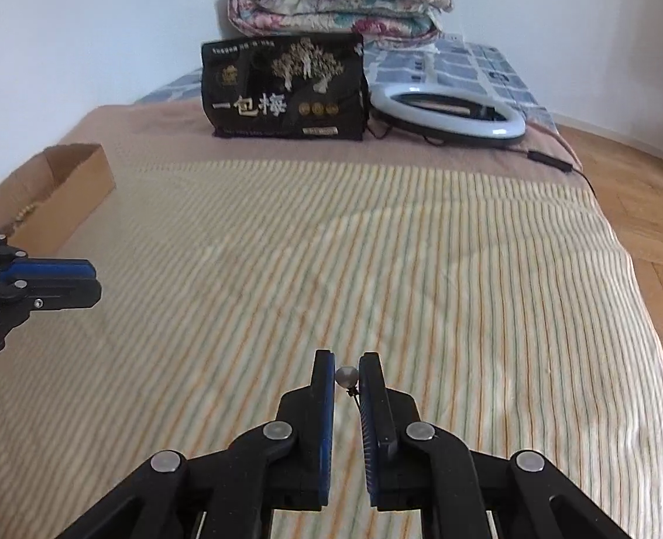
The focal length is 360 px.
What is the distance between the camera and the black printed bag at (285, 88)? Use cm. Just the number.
43.9
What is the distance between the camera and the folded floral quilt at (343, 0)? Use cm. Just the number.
92.5
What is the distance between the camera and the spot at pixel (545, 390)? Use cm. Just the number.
20.5
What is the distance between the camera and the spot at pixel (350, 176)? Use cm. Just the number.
38.9
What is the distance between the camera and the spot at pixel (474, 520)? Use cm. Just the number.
4.9
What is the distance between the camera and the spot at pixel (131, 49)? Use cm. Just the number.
70.8
